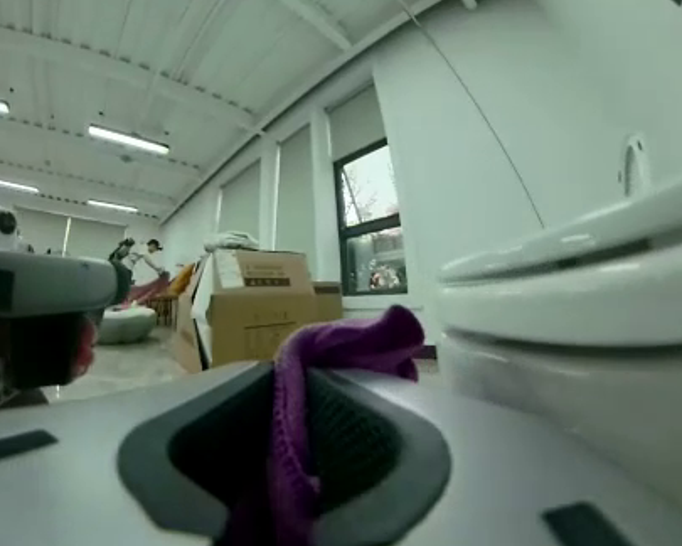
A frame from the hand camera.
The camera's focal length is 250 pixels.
Query: Tell me whether point 479,174 is closer to the camera than point 174,68. Reply YES or NO.
Result: YES
Query: Given point 246,219 and point 329,107, return the one closer to the camera.
Result: Point 329,107
Query: which is nearer, point 253,120 or point 277,290
Result: Point 277,290
